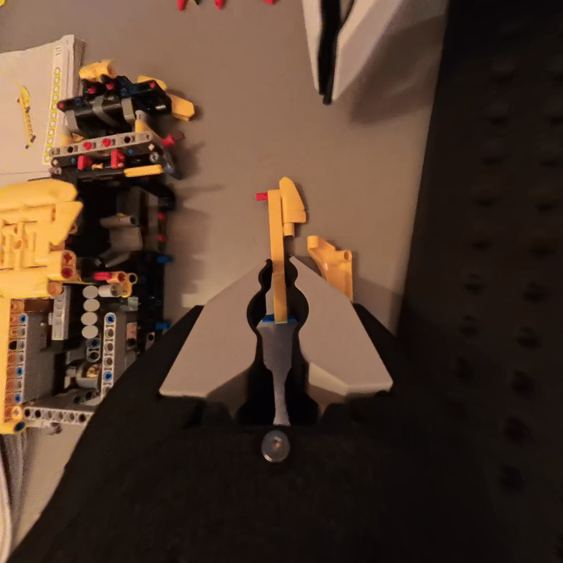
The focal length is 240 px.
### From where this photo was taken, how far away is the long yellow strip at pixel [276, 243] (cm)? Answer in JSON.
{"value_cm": 15.1}

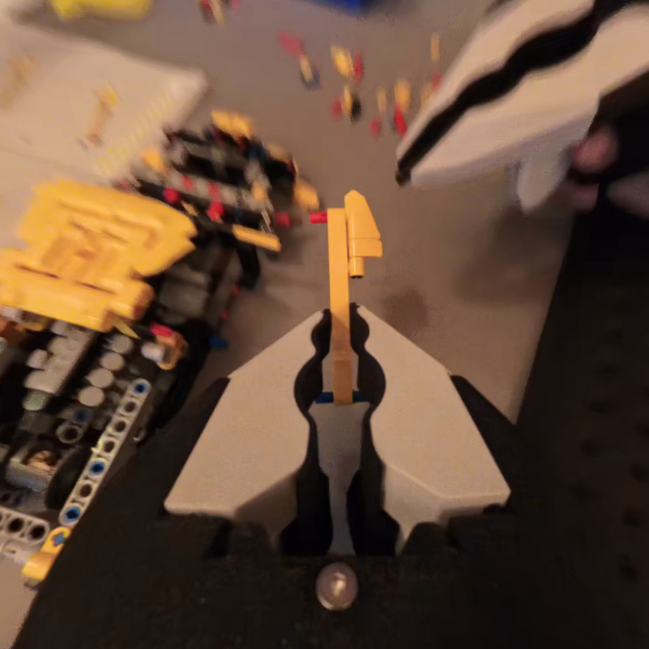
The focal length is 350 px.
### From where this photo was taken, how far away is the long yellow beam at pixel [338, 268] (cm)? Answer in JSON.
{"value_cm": 15.3}

